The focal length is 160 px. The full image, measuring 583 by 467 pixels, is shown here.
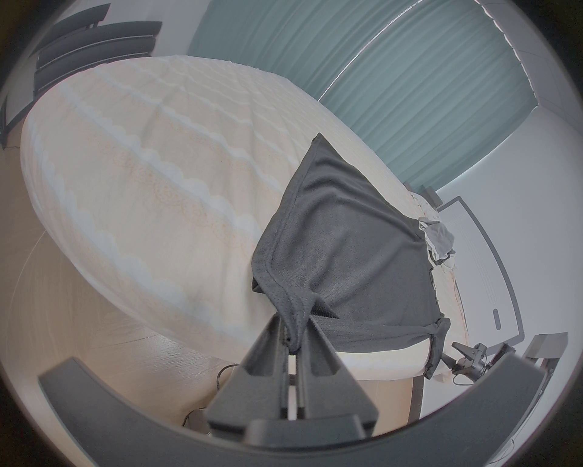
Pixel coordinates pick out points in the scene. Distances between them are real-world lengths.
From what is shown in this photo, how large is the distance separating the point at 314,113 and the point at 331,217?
62.1 centimetres

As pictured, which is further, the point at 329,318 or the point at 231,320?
the point at 329,318

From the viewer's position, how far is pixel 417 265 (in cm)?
36.4

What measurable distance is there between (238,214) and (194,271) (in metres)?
0.059

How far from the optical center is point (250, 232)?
0.131 metres

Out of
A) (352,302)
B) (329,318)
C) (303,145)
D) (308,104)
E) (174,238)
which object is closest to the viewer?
(174,238)

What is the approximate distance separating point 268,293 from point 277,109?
1.380 feet

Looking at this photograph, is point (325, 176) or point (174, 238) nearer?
point (174, 238)

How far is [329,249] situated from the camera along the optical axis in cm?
17.2

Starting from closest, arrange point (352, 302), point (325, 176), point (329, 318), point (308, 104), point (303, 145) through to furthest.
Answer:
1. point (329, 318)
2. point (352, 302)
3. point (325, 176)
4. point (303, 145)
5. point (308, 104)

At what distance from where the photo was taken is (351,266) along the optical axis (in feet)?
0.596

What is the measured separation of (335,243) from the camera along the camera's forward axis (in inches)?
7.22

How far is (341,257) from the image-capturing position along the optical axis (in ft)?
0.586

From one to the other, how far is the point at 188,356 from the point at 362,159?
36.04 inches

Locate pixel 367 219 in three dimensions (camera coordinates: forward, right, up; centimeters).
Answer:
(28.0, 14.5, 2.7)

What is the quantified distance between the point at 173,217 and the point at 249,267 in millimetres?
68

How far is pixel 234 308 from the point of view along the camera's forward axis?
101 mm

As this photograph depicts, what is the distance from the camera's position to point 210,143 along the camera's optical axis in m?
0.149

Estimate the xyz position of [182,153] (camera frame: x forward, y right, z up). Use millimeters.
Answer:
(123, -104, 76)

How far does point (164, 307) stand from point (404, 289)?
0.347 meters

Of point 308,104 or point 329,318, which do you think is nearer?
point 329,318

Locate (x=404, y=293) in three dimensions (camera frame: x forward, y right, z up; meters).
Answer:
(0.244, 0.210, -0.111)

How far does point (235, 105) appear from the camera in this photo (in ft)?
0.742
